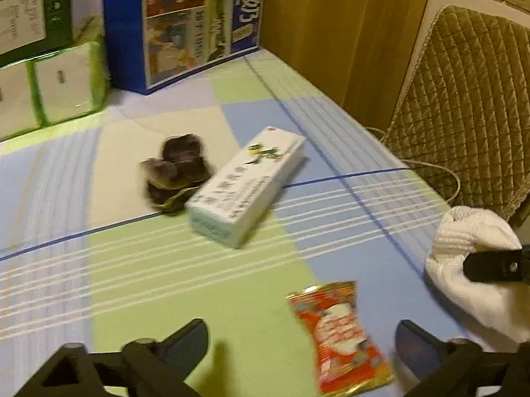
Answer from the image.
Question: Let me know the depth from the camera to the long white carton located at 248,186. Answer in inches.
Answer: I'd say 9.2 in.

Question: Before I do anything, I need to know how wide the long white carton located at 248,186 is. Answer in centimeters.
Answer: Close to 4.7 cm.

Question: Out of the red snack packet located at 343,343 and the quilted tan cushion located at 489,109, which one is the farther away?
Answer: The farther one is the quilted tan cushion.

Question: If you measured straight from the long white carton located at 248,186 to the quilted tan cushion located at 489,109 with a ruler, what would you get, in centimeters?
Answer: Estimated: 61.1 cm.

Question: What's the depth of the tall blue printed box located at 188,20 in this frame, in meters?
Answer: Maybe 0.364 m.

